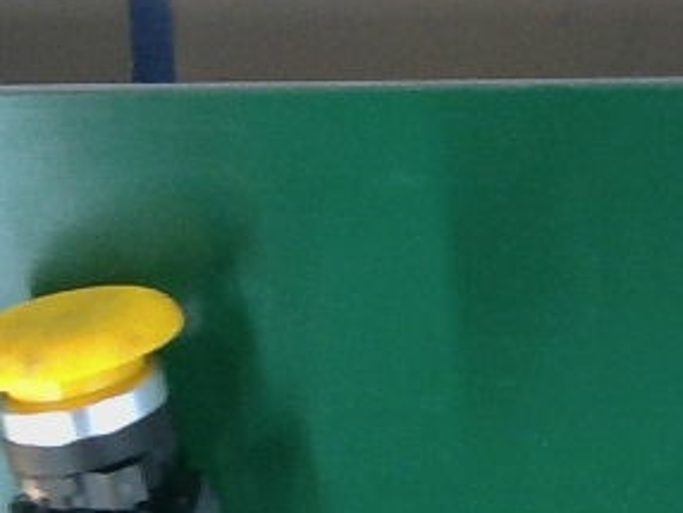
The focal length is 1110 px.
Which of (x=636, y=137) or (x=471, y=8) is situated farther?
(x=471, y=8)

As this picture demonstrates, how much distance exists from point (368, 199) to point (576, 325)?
0.153 feet

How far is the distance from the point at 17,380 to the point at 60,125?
4.8 centimetres

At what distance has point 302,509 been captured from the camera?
0.22 meters

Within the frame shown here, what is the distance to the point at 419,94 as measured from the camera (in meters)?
0.20

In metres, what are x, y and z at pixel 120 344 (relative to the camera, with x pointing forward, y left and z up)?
(0.194, 0.038, -0.015)

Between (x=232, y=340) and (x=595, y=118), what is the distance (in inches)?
3.14

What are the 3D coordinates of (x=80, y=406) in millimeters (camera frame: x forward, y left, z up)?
(191, 44, -26)

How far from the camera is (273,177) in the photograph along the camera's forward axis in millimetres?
207

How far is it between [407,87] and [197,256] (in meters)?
0.05

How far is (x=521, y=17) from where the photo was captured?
0.27m

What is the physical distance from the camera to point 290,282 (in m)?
0.21

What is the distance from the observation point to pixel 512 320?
21.1cm

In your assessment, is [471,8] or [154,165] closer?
[154,165]

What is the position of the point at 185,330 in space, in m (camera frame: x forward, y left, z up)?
(0.213, 0.030, -0.014)

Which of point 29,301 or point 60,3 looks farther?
point 60,3

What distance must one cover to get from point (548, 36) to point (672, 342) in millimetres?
89

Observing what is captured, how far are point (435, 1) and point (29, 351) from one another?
0.13 metres

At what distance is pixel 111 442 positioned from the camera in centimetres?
19.3

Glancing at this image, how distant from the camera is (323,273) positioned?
0.691ft

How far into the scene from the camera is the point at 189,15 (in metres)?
0.27
